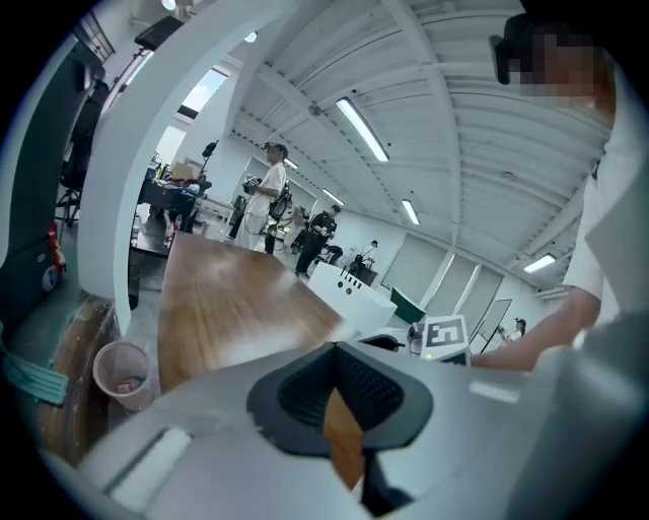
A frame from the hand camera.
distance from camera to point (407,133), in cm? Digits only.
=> 167.6
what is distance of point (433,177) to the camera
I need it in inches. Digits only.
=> 88.7
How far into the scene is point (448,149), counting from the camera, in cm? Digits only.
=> 134.0
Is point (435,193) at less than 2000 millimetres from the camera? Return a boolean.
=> False
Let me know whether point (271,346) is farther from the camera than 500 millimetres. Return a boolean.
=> False
